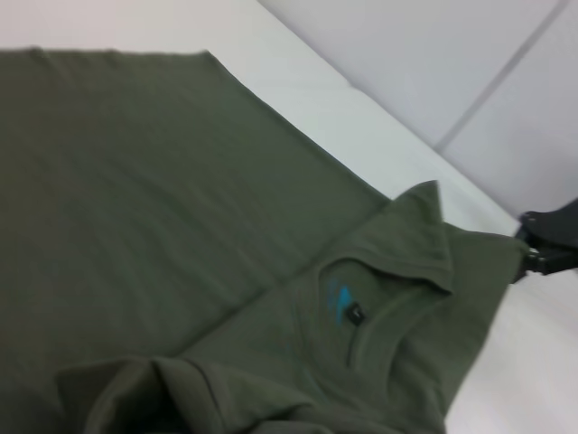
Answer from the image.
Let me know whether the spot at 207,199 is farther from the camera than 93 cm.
no
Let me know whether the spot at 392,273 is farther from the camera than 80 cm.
no
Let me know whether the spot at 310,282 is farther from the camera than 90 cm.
no
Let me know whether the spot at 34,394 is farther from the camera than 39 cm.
no
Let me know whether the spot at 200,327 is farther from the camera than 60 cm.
no
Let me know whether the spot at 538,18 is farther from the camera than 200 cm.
no
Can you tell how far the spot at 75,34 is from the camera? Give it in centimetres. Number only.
52.3
